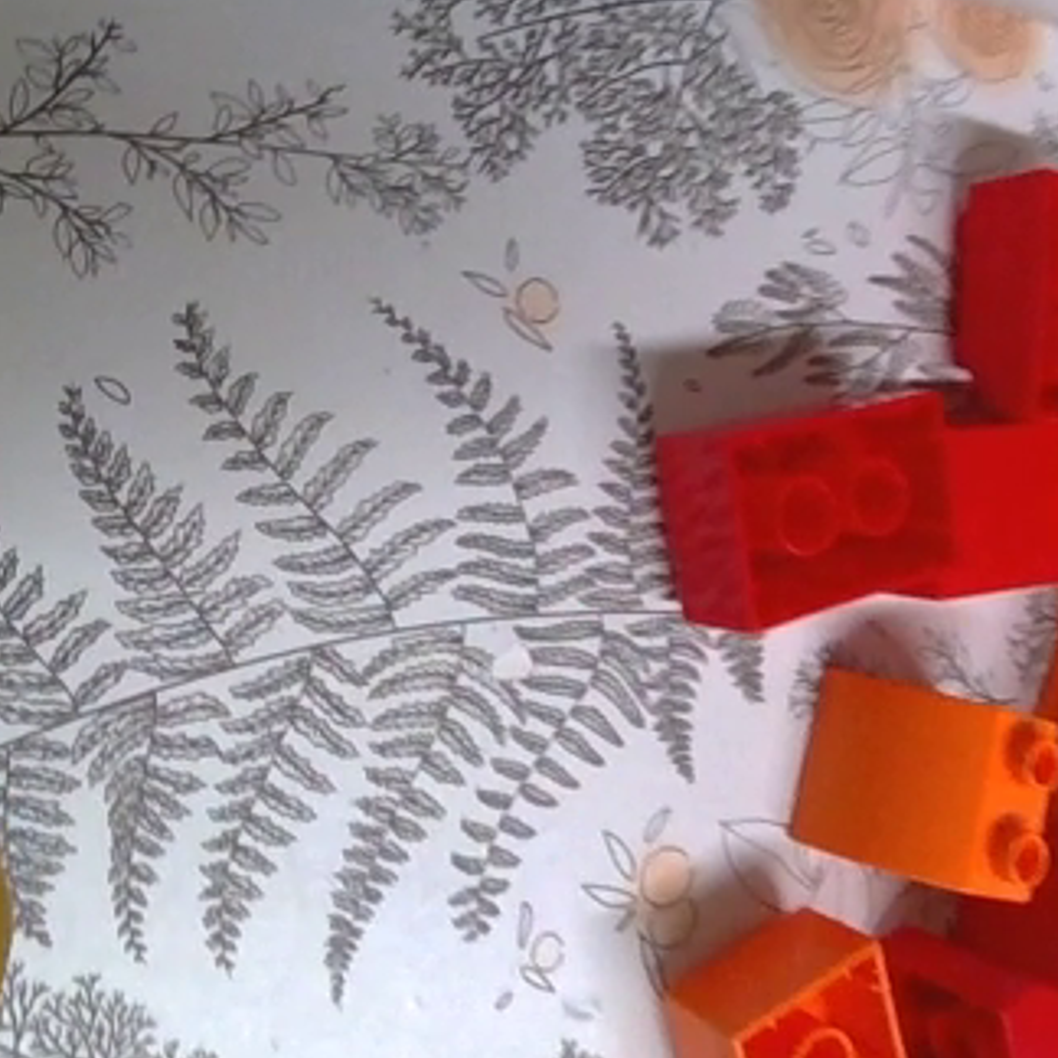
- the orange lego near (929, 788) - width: 4.2 centimeters.
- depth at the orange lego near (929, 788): 21.7 centimeters.
